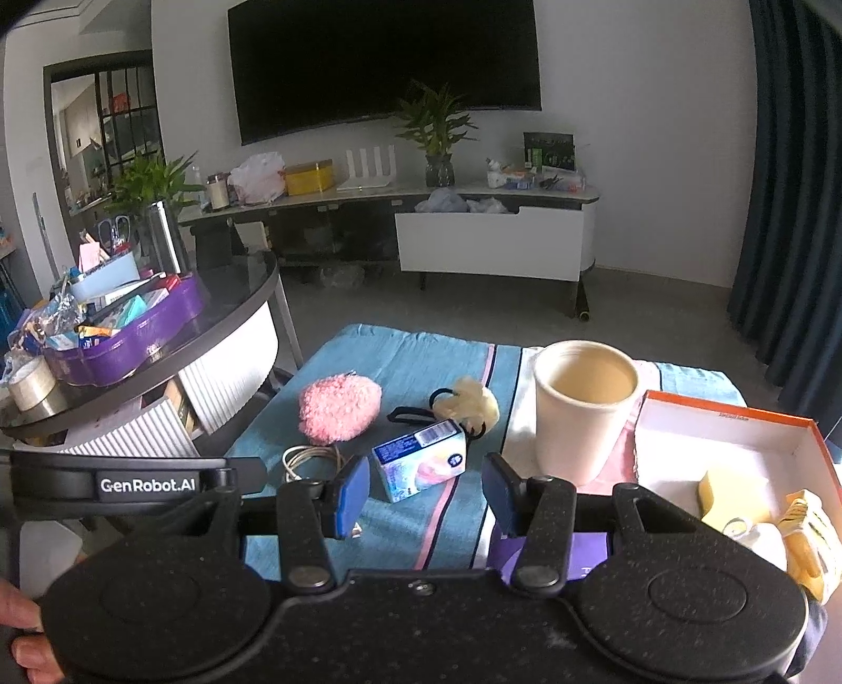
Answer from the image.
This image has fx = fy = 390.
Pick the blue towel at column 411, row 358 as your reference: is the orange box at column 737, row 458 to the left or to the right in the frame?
right
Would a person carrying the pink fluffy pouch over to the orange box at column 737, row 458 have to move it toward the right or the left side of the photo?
right
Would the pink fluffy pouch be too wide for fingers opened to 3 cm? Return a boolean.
true
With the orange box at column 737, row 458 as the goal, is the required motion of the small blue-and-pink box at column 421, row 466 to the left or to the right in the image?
right
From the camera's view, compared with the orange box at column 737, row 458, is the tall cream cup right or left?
left
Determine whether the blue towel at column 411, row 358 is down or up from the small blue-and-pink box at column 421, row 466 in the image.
up
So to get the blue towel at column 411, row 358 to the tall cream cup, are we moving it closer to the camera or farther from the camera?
closer
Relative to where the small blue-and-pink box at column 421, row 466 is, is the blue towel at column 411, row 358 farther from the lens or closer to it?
farther
